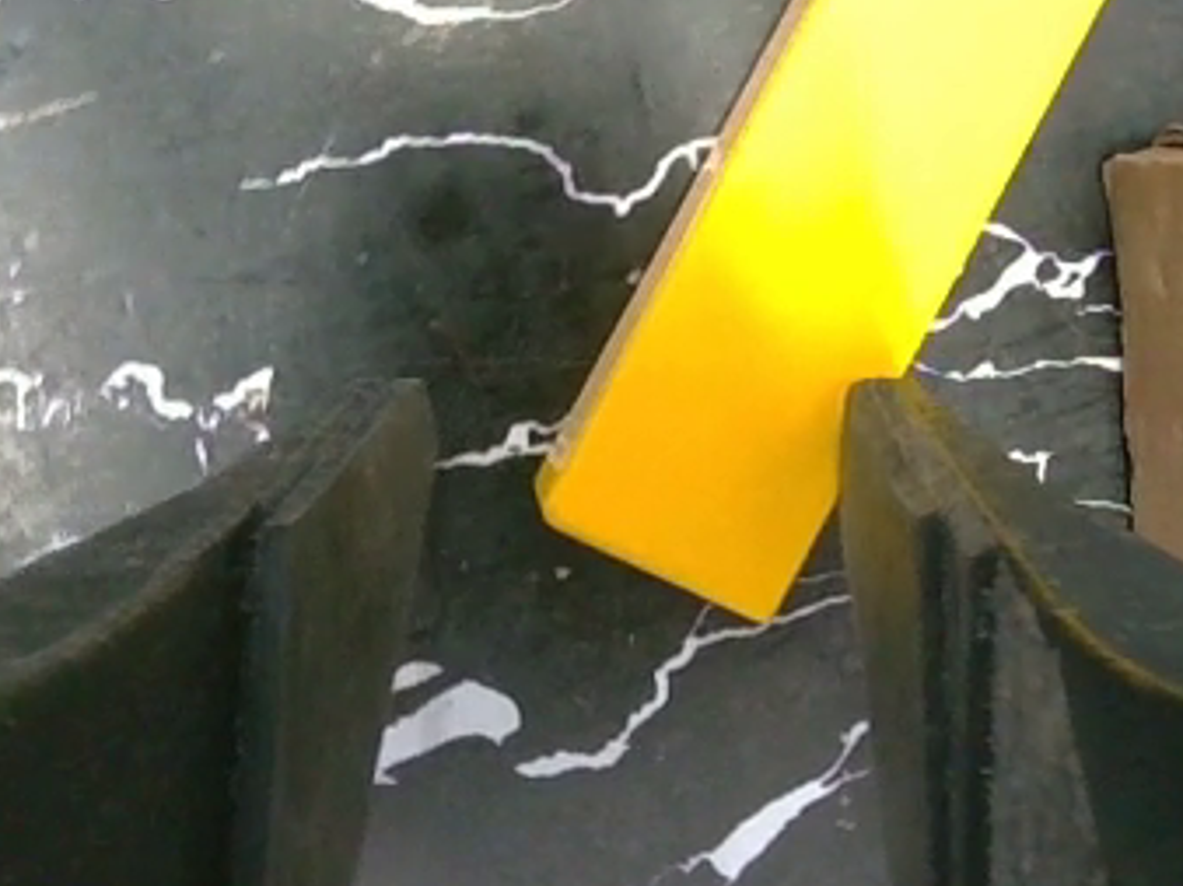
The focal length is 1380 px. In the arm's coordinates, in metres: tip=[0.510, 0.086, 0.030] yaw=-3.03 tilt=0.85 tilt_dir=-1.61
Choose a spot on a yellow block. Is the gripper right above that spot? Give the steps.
Yellow block: at (925, 43)
Where the gripper would land: (624, 406)
Offset right in the picture ≈ 0.031 m
Offset up in the picture ≈ 0.039 m
Picture right, in the arm's axes = (cos(yaw), sin(yaw)) = (cos(-3.03), sin(-3.03)) = (-0.994, -0.111)
Picture up, in the arm's axes = (-sin(yaw), cos(yaw)) = (0.111, -0.994)
Move = offset right × picture right + offset up × picture up = 0.031 × (-0.994, -0.111) + 0.039 × (0.111, -0.994) = (-0.026, -0.042) m
Target = tip + move = (0.510, 0.086) + (-0.026, -0.042) = (0.484, 0.044) m
Length of the move = √((-0.026)² + (-0.042)²) = 0.049 m
Lined up (within 0.02 m)? 0.049 ≥ 0.02, so no
